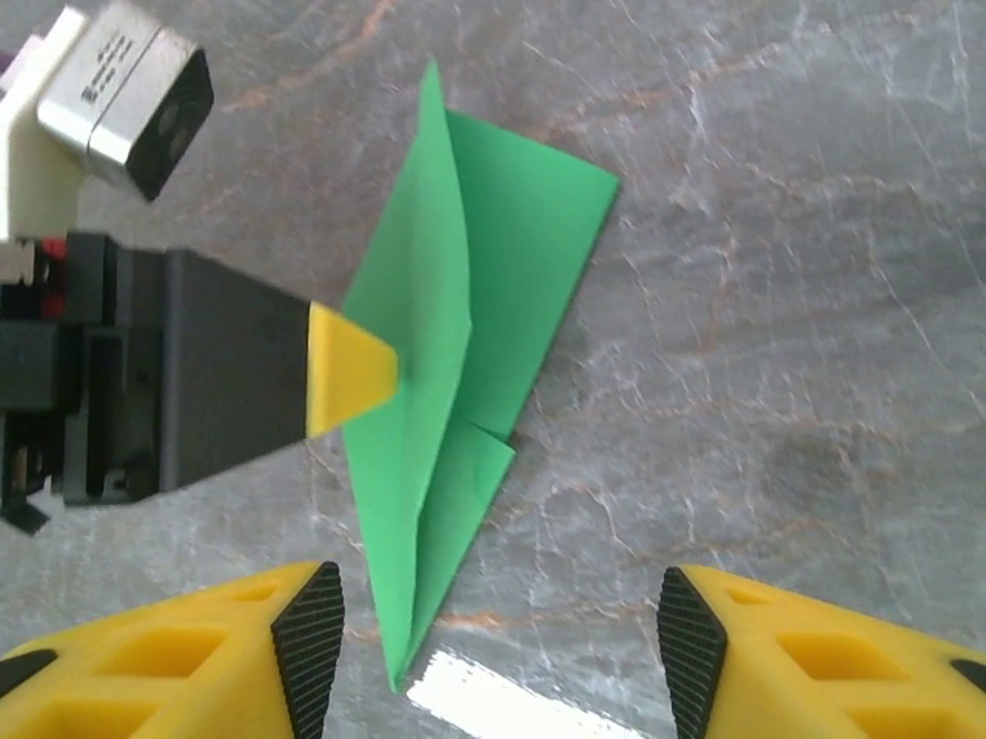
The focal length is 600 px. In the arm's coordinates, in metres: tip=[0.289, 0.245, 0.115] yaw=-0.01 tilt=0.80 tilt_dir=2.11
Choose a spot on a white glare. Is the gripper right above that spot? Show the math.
White glare: at (493, 696)
Going straight down, the gripper lands at: (660, 542)
Offset right in the picture ~ -0.056 m
Offset up in the picture ~ -0.051 m
Picture right, in the arm's axes = (cos(yaw), sin(yaw)) = (cos(-0.01), sin(-0.01)) = (1.000, -0.010)
Picture up, in the arm's axes = (-sin(yaw), cos(yaw)) = (0.010, 1.000)
Move = offset right * picture right + offset up * picture up = -0.056 * (1.000, -0.010) + (-0.051) * (0.010, 1.000) = (-0.057, -0.050) m
Target = tip + move = (0.289, 0.245) + (-0.057, -0.050) = (0.232, 0.195) m
Distance to move = sqrt((-0.057)**2 + (-0.050)**2) = 0.076 m
Lined up (within 0.02 m)? 0.076 >= 0.02, so no
